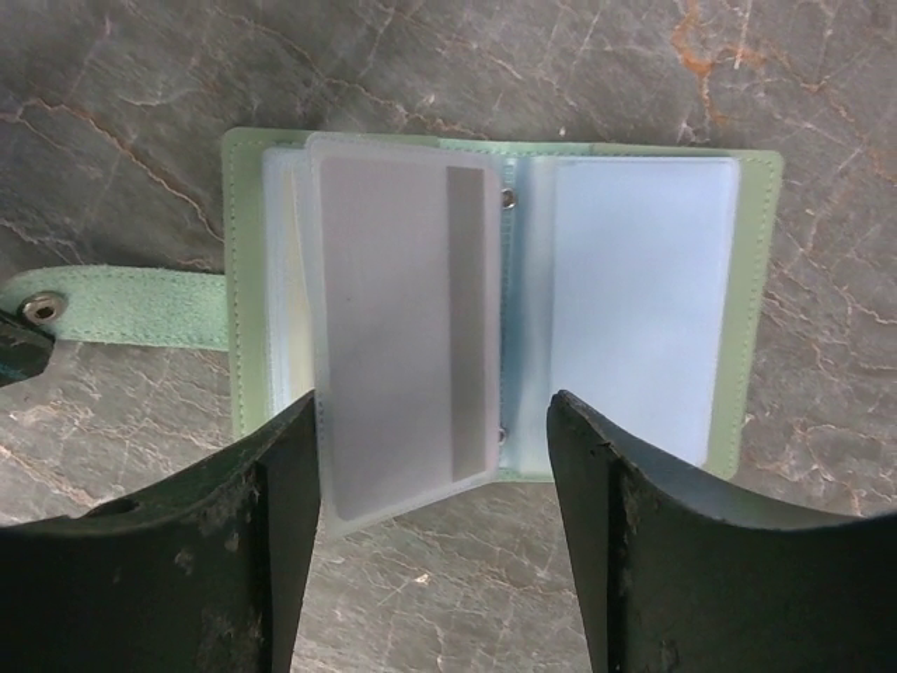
[request] For alignment with the pale green strap, what lateral step should the arm take?
[reply] Something like 8.5 centimeters left.
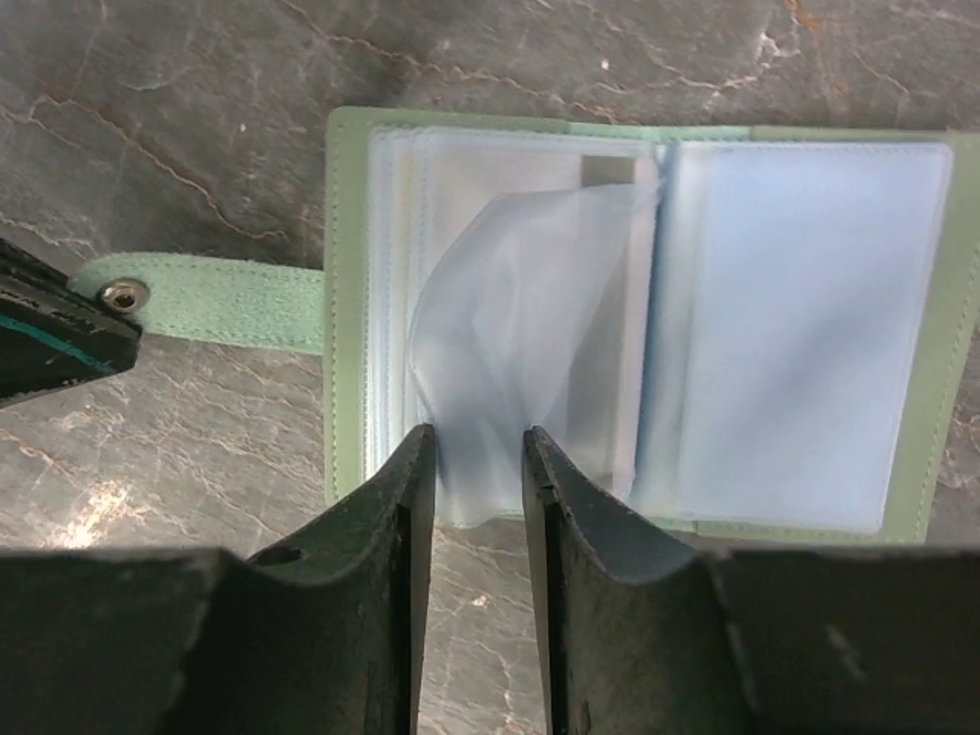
[request] For alignment with the pale green card holder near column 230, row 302, what lateral step should the arm take?
[reply] Something like 6.1 centimeters left.
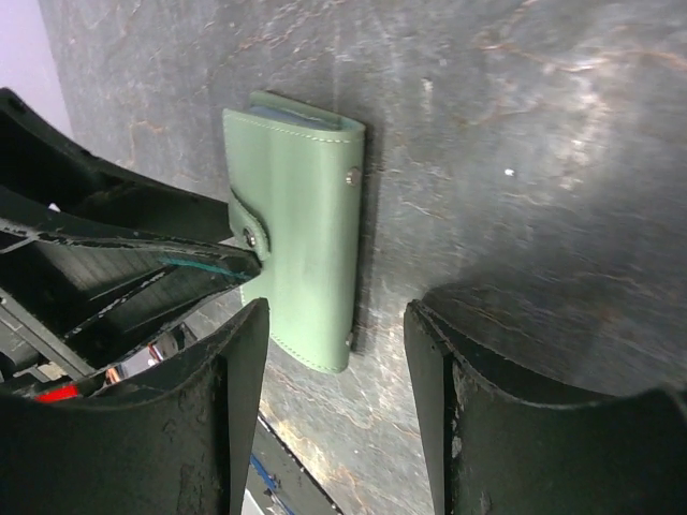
[request] For alignment with the green cover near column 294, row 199, what lateral step should the arm take?
[reply] Something like 1.5 centimeters left.
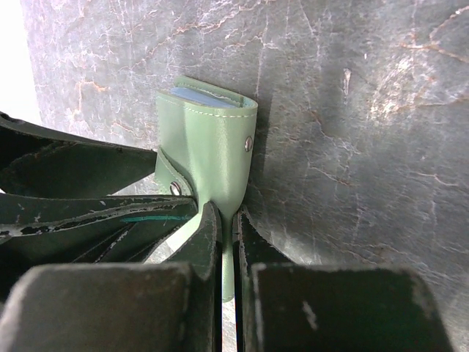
[request] For alignment with the shiny metal snap near column 174, row 188, what lateral step should the arm take?
[reply] Something like 3.1 centimeters left.
